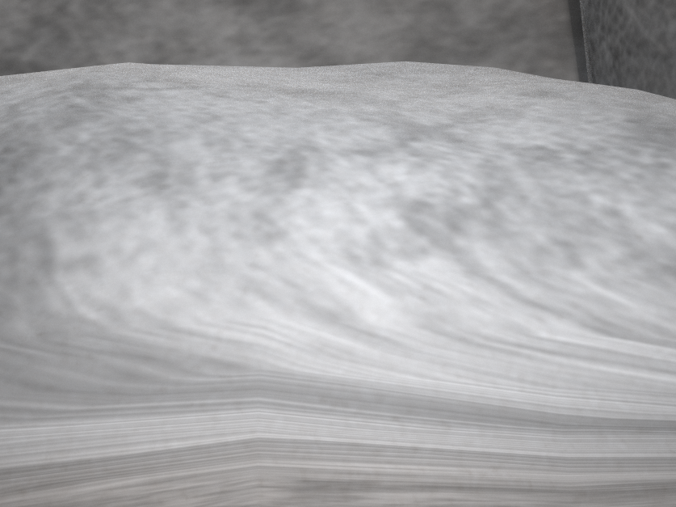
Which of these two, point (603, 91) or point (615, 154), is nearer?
point (615, 154)

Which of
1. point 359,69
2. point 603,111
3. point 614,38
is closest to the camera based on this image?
point 603,111

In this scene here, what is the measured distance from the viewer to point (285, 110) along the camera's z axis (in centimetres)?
21

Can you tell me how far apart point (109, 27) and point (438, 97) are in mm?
273

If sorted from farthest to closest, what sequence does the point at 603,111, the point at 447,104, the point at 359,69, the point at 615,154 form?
the point at 359,69 > the point at 447,104 > the point at 603,111 > the point at 615,154

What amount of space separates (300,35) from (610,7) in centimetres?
18

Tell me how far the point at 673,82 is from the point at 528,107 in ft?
0.57

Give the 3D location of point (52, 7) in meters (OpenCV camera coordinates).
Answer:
(-0.18, -0.15, 0.43)

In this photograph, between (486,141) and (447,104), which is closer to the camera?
(486,141)

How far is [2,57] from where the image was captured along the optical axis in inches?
17.2

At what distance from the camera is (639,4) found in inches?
14.0

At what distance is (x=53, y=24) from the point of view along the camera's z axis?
435mm

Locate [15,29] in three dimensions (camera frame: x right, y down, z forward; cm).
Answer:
(-20, -14, 44)

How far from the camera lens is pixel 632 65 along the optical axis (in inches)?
14.5

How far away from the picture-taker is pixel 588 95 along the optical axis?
230 mm

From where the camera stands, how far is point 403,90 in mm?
253

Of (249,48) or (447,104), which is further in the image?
(249,48)

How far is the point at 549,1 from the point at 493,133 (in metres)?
0.27

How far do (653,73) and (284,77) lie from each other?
0.65 ft

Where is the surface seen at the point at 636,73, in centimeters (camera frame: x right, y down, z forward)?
(16, -9, 37)

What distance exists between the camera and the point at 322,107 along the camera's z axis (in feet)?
0.71

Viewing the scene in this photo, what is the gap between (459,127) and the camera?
0.68 feet

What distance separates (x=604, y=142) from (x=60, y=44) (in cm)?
36
